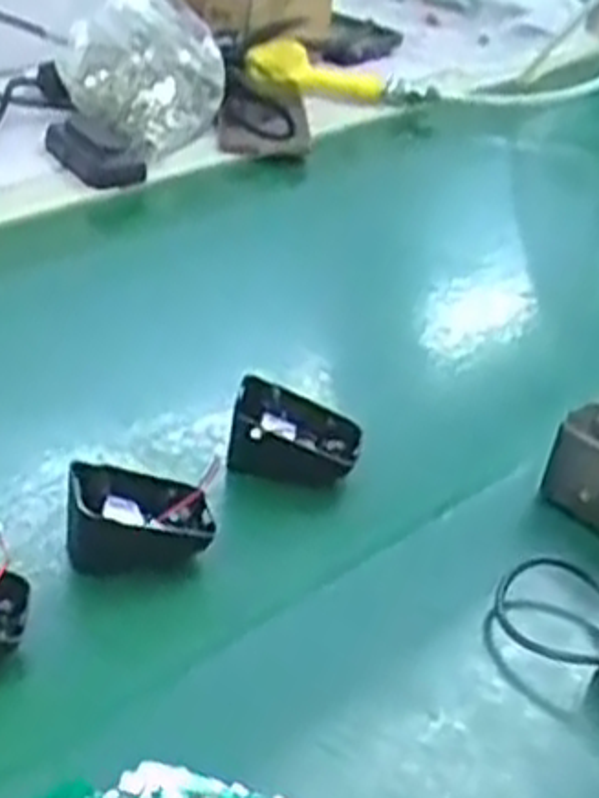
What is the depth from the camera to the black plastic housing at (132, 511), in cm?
56.8
